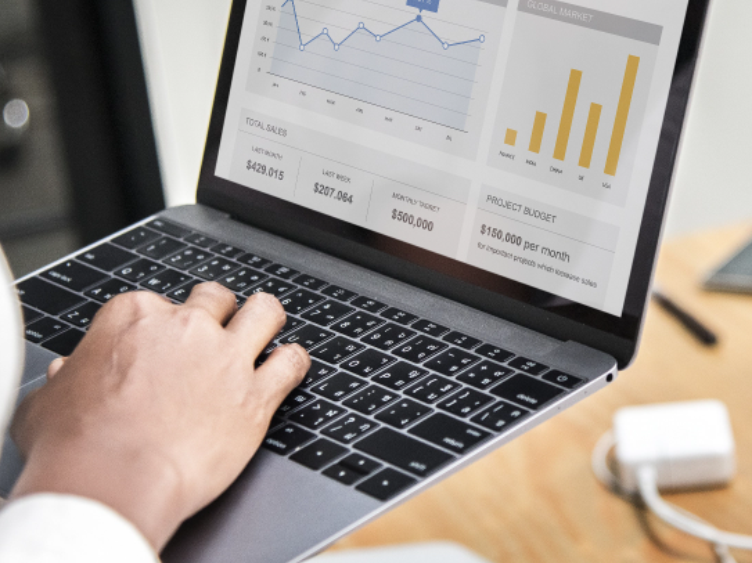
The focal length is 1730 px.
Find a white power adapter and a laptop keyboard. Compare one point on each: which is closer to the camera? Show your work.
White power adapter: pixel (675, 444), depth ≈ 90.3 cm
Laptop keyboard: pixel (352, 343), depth ≈ 77.6 cm
Depths: 77.6 < 90.3
Answer: laptop keyboard
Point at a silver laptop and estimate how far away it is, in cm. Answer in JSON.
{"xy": [421, 154], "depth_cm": 80.1}
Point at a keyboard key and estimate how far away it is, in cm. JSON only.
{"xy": [403, 451], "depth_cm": 70.7}
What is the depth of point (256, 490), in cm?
69.2
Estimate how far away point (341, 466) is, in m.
0.702
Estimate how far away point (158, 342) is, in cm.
70.1
